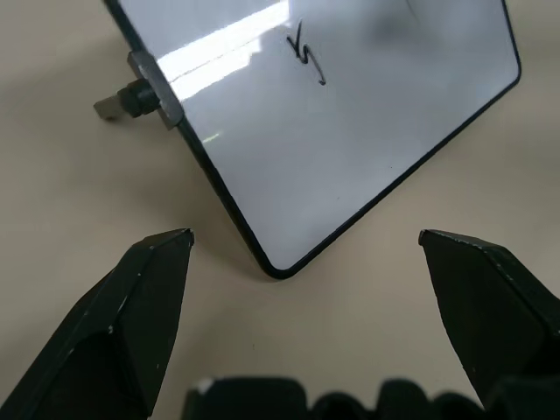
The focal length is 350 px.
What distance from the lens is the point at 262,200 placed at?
154mm

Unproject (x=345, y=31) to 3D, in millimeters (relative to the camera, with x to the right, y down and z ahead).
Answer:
(34, -93, 176)

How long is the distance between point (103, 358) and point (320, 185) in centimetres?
12.7

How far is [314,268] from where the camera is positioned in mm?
172

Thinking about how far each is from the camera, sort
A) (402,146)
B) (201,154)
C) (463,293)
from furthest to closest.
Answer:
1. (402,146)
2. (201,154)
3. (463,293)

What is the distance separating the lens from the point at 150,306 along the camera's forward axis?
0.071 meters

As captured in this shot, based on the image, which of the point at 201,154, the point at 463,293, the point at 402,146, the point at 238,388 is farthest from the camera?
the point at 402,146

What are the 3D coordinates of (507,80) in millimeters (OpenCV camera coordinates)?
(171, -99, 256)

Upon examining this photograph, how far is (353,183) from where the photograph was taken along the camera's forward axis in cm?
18.0

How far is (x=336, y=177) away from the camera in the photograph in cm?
17.5

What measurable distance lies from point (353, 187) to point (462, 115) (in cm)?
10.9

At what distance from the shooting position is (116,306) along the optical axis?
0.201ft

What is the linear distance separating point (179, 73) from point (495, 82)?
8.98 inches

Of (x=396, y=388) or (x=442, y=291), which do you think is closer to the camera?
(x=396, y=388)

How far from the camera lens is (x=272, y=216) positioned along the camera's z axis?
0.512ft

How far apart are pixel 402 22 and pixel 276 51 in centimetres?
8.8

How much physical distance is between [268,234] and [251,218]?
0.036 ft

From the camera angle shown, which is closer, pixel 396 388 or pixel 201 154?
pixel 396 388

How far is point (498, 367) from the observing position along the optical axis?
0.069 metres

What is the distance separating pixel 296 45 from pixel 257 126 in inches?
1.80

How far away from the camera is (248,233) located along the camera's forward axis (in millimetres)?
150

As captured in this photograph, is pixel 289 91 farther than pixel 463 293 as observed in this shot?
Yes

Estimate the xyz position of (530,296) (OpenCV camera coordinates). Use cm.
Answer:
(4.7, 1.6, 6.4)
